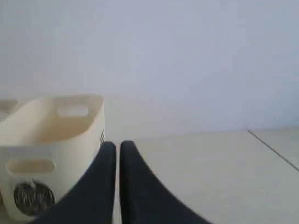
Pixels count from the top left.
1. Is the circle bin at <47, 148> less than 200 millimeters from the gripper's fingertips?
no
